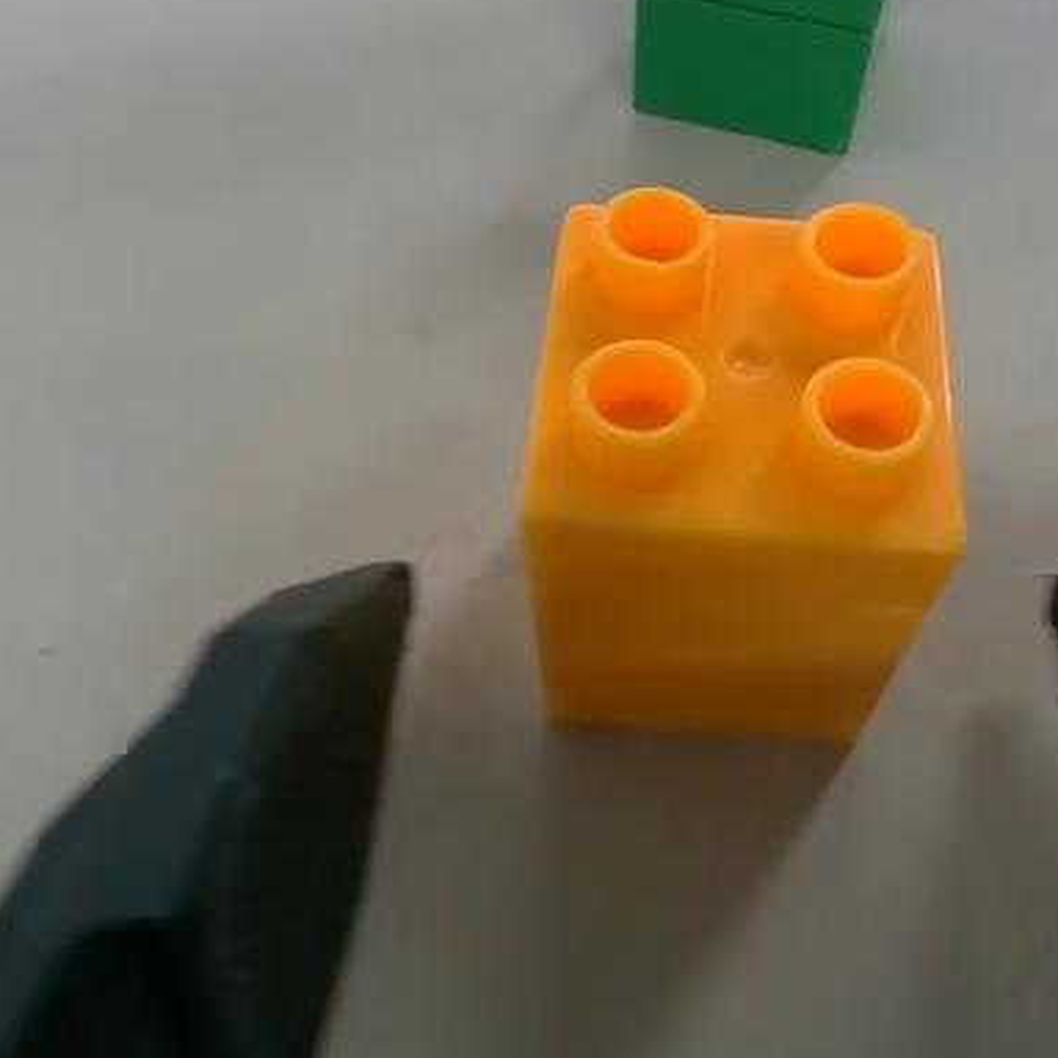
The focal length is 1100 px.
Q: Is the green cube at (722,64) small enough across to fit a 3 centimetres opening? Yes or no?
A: Yes.
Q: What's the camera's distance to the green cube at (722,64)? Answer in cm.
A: 15.3 centimetres.
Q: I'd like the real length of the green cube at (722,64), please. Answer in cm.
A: 3.2 centimetres.
